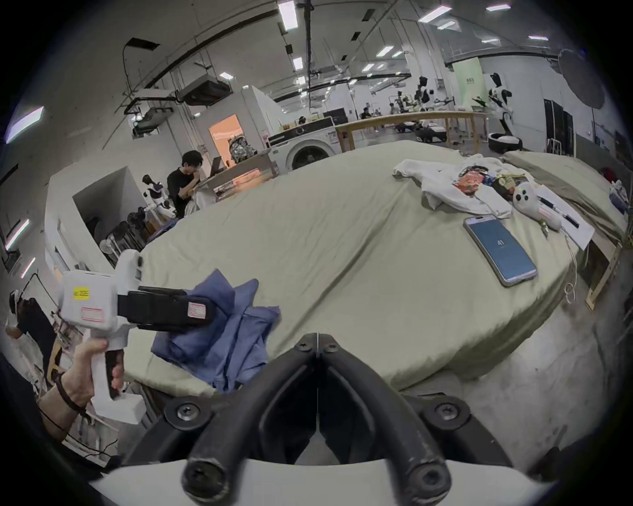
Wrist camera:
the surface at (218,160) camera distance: 176.3 cm
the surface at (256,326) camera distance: 23.1 cm
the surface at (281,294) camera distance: 29.8 cm
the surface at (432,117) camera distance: 124.1 cm
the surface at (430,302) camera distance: 20.3 cm
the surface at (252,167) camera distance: 165.4 cm
